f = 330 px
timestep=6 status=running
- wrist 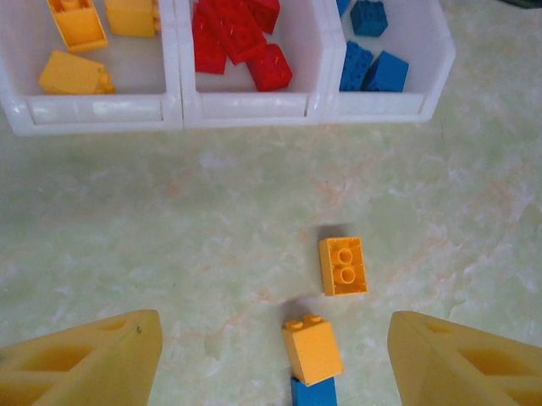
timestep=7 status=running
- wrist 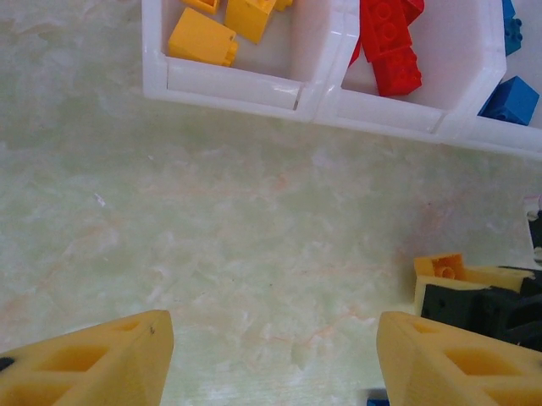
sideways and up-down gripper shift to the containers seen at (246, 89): 2.1 cm to the left; 2.9 cm up
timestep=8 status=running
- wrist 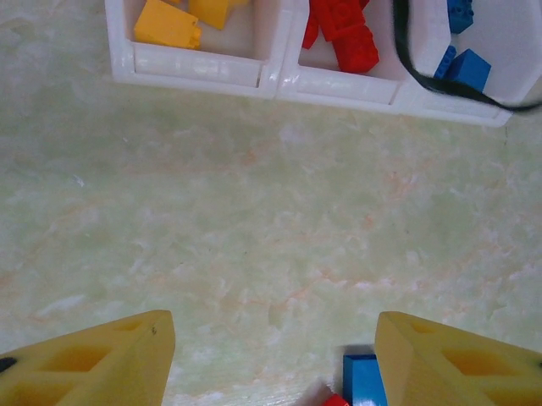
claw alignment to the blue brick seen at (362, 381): 7.0 cm to the right; 17.9 cm down
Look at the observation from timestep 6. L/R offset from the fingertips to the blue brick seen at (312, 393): 2.9 cm to the right
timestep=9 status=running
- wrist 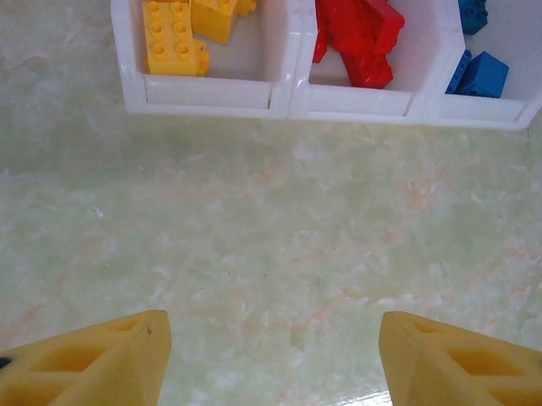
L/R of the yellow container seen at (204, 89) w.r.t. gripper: left
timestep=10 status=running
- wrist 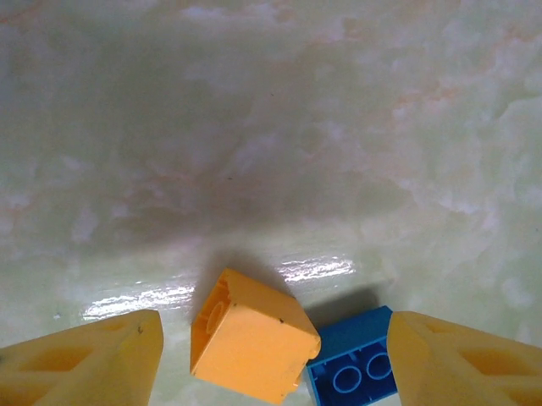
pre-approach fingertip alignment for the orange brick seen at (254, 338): 0.7 cm to the left; 2.9 cm down
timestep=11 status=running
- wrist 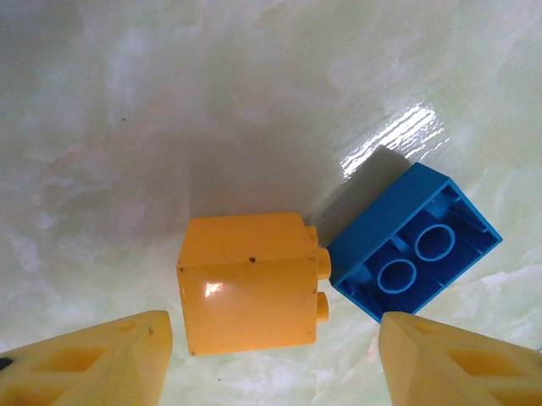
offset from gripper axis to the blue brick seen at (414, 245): 4.4 cm to the right; 1.0 cm up
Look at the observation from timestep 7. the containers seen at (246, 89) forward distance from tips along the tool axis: 16.7 cm
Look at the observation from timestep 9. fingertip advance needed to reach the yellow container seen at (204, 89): 18.0 cm
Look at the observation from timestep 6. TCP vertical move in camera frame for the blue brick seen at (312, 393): down
